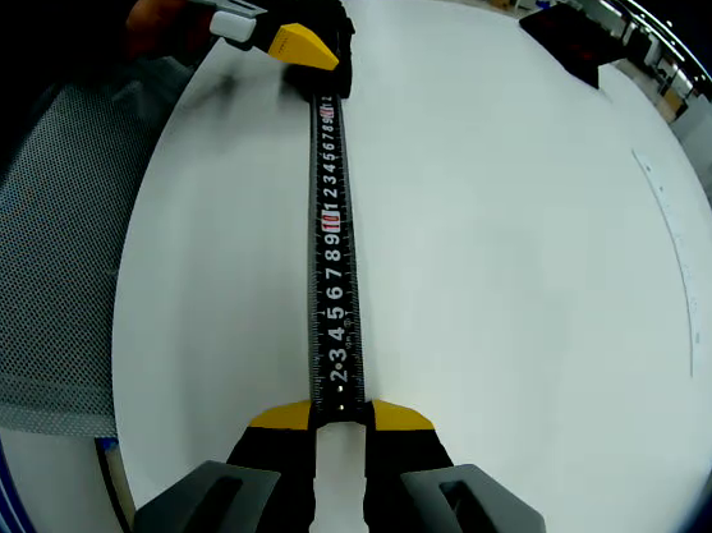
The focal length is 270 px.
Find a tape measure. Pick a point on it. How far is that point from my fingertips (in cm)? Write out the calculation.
Where the fingertips would meet: at (349, 391), depth ≈ 12.5 cm
Tape measure: at (336, 363), depth ≈ 11.0 cm
Ahead = object depth - fingertip depth = 11.0 - 12.5 = -1.5 cm
Right of the fingertips ≈ -0.6 cm
Down from the fingertips ≈ -2.1 cm
Straight-line distance = √(ahead² + right² + down²) = √((-1.5)² + (-0.6)² + (-2.1)²) = 2.6 cm
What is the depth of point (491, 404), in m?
0.117
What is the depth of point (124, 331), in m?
0.144
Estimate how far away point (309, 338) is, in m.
0.117
